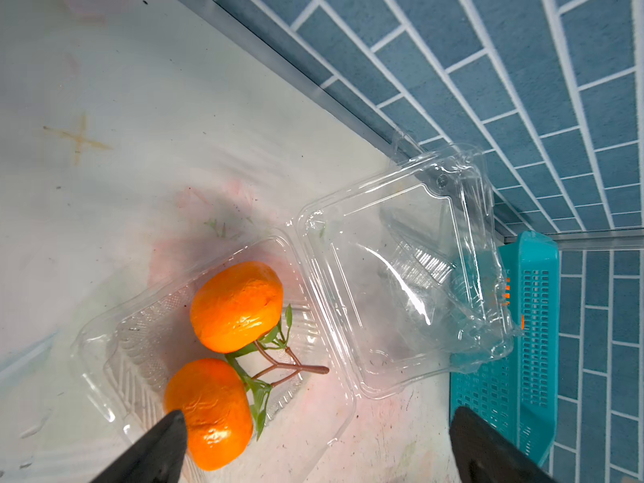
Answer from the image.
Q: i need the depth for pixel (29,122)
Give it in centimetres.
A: 15.3cm
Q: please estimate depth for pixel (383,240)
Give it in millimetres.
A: 352mm
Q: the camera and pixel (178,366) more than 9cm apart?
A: yep
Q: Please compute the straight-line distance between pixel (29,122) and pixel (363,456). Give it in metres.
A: 0.405m
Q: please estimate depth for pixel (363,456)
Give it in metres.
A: 0.312m
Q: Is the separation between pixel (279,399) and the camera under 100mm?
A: nope
